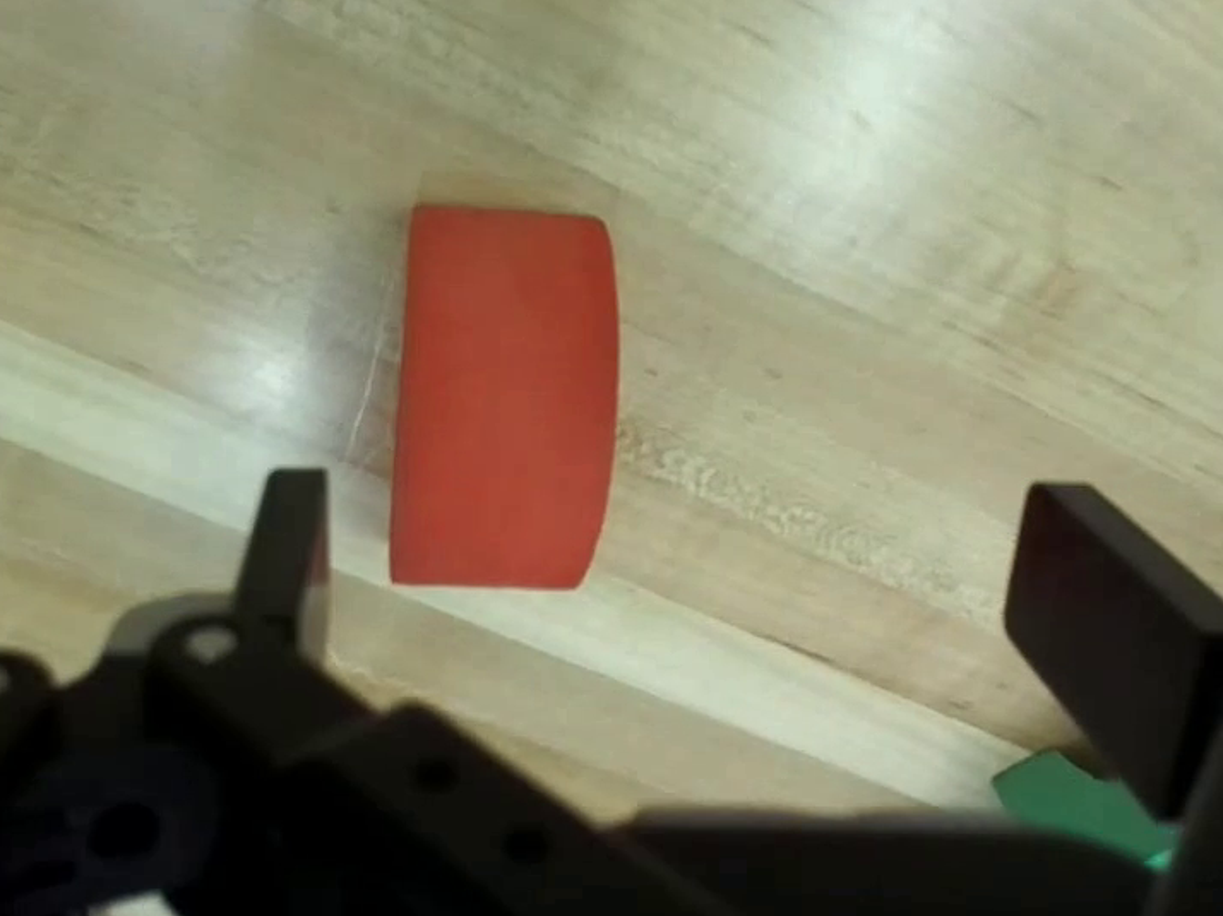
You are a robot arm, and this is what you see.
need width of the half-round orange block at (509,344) Around 3.5 centimetres, I'd say.
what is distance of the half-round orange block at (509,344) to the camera 20.6 centimetres.
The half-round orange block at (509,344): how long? Roughly 6.7 centimetres at its longest.
